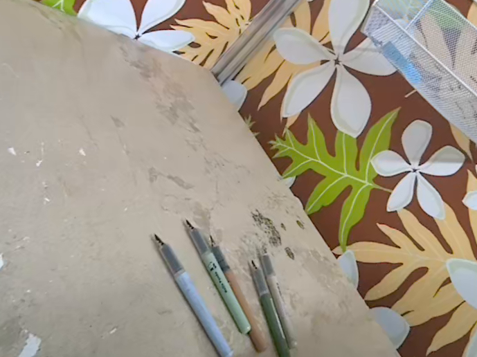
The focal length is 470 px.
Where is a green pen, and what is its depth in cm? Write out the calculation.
Position in the image: (194, 234)
Edges: (188, 221), (246, 333)
Apparent size = sqrt((246 - 188)**2 + (333 - 221)**2) = 126 px
Real size ~ 12.0 cm
Depth = focal length * real size / apparent size = 470 * 12.0 / 126 = 44.8 cm
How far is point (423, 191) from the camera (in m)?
0.758
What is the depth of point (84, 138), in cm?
45.5
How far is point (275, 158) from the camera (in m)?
0.898
